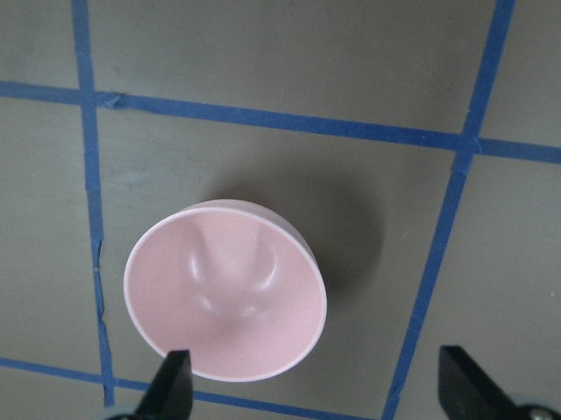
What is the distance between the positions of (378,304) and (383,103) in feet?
0.457

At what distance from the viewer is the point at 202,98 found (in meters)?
0.248

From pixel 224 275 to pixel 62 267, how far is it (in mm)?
126

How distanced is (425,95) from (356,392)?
23.0cm

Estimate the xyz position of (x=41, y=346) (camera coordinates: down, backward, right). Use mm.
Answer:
(114, -341, -202)

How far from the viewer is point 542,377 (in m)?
0.298

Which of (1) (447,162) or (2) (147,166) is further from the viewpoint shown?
(2) (147,166)

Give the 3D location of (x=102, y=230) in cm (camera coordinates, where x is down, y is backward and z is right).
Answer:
(1.4, -29.2, -12.8)

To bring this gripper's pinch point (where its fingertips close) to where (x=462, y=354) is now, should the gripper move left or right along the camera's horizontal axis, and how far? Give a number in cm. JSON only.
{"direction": "right", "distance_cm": 4.8}

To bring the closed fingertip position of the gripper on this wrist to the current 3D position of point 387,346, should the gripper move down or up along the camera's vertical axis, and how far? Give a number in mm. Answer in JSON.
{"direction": "down", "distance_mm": 43}

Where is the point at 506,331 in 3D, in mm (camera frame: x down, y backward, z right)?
(85, -287, 159)

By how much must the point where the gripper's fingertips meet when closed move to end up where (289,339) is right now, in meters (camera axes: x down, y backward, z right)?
(0.023, -0.097, -0.007)

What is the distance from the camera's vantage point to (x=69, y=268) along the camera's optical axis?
0.307m

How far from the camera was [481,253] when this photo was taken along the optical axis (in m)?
0.266

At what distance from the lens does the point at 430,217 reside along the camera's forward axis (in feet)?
0.856

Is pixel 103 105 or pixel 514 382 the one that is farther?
pixel 514 382

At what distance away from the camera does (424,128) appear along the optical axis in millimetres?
241

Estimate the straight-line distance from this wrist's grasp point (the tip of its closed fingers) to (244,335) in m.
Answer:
0.127

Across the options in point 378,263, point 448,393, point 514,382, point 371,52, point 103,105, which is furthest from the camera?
point 514,382

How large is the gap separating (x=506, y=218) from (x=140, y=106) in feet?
0.786

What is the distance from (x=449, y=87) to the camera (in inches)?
9.08

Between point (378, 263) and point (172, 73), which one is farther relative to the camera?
point (378, 263)

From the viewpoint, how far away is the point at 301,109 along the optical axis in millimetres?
244

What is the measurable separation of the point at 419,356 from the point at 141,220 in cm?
22.6

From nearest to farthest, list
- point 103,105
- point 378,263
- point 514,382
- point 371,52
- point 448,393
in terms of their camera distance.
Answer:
point 448,393
point 371,52
point 103,105
point 378,263
point 514,382

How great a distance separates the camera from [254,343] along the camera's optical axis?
0.271 meters

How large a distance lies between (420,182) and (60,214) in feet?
0.814
